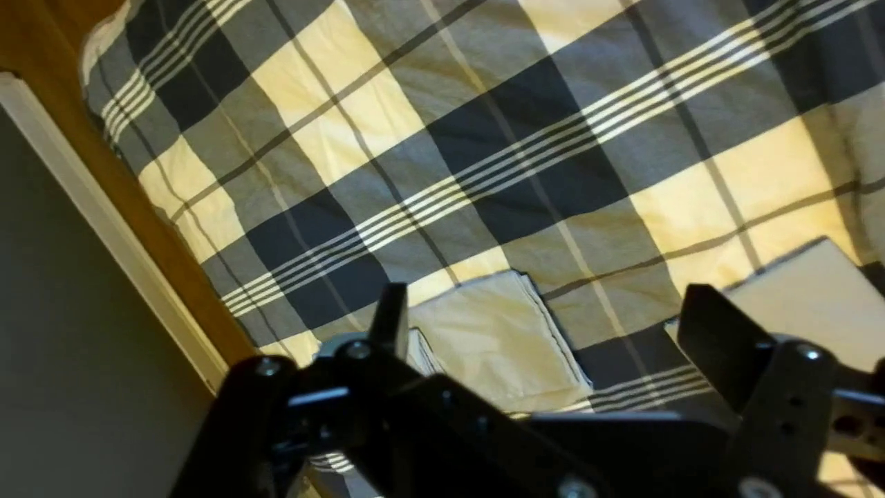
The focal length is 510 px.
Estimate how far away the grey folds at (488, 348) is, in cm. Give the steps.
True span ≈ 18.6 cm
Edge pixels: (459, 286), (517, 411)
Apparent span = √((517 - 459)² + (411 - 286)²) = 138 px
Depth = focal length × true span / apparent span = 510 × 18.6 / 138 = 68.7 cm
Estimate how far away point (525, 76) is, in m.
0.50
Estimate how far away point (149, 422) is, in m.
1.62
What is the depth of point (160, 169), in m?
0.72
